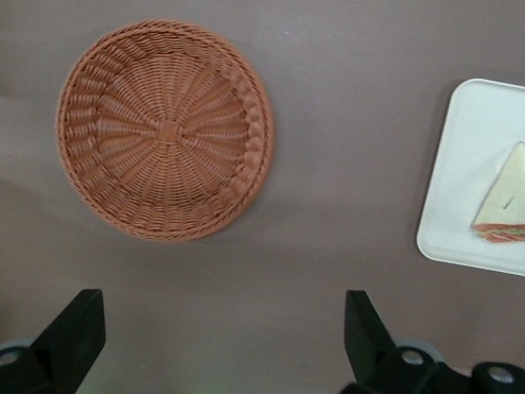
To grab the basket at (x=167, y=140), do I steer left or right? left
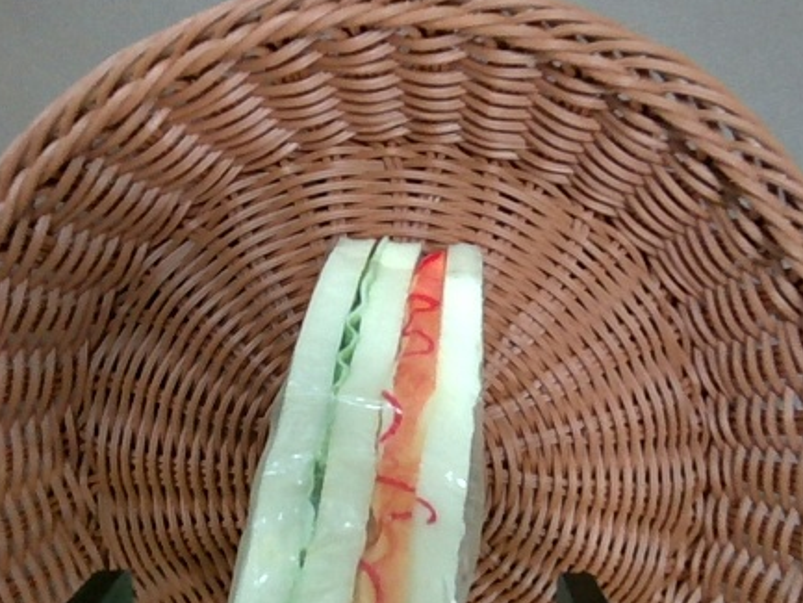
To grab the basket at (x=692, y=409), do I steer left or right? right
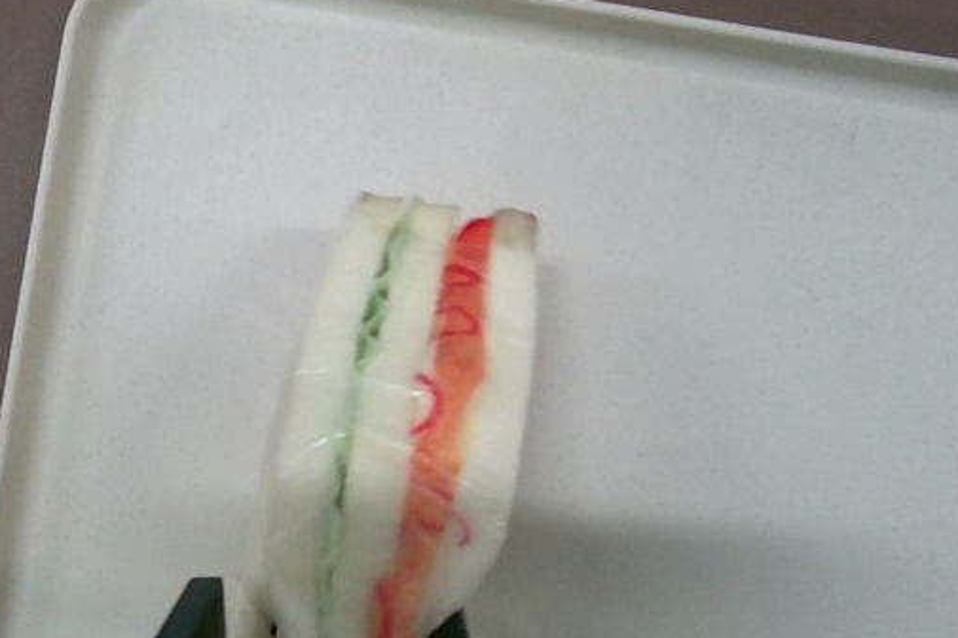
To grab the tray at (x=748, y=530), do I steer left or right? right
